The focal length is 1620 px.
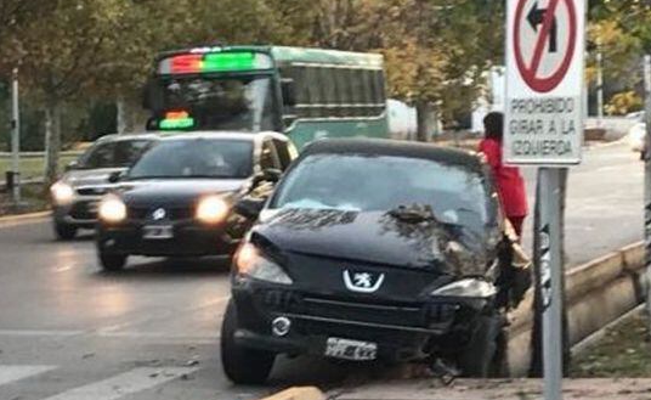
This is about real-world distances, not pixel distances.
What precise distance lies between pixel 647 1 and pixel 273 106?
55.4 ft

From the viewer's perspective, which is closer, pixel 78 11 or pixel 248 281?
pixel 248 281

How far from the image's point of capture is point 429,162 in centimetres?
1246

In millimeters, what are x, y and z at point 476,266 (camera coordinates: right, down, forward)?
(1018, 449, 10904)

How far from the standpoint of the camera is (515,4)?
338 inches

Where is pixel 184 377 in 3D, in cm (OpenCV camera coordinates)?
(-104, 131, 1196)

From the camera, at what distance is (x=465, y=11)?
435 inches

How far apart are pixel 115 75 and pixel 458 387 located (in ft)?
94.2

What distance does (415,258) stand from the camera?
10.7 m

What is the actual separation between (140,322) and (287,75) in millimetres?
14122

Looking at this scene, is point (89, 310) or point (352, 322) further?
point (89, 310)

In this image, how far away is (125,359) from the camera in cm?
1297

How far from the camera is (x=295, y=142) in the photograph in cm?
2949

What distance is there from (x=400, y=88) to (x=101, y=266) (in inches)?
1437

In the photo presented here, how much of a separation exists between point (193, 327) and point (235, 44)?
25.1m

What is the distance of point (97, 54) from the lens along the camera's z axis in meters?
37.4

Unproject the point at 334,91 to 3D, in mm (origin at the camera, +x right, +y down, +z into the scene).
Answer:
(183, -2176, 32566)

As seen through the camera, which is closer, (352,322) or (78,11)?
(352,322)

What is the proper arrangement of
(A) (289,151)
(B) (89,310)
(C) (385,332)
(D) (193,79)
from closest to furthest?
(C) (385,332) → (B) (89,310) → (A) (289,151) → (D) (193,79)

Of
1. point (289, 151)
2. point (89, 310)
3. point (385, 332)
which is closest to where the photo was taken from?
point (385, 332)

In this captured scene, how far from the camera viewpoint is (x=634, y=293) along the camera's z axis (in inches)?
686

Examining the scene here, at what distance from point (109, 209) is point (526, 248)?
586 cm

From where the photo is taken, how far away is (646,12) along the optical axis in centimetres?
1175
